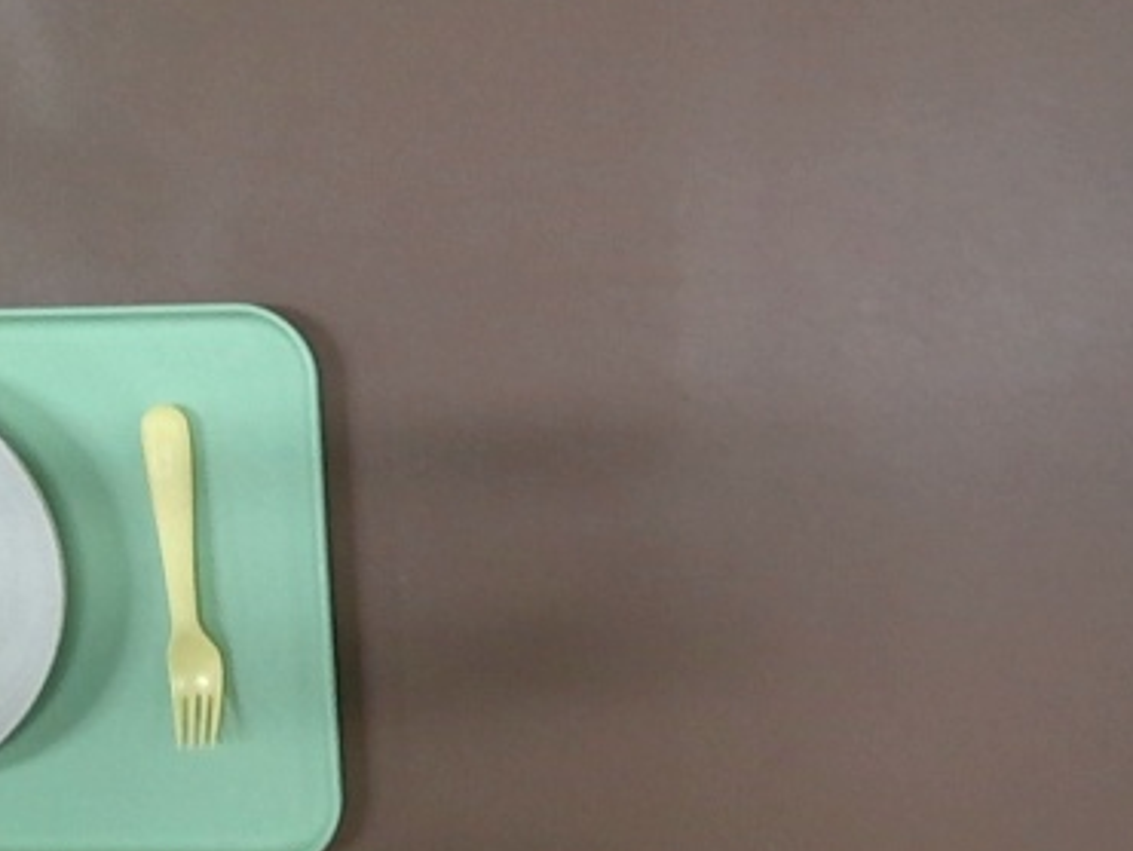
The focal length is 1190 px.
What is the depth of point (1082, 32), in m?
0.511
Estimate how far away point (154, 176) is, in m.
0.531
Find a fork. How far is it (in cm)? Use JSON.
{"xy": [194, 659], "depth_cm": 55.1}
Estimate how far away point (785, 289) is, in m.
0.528
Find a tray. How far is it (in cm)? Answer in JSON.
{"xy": [93, 791], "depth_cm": 56.2}
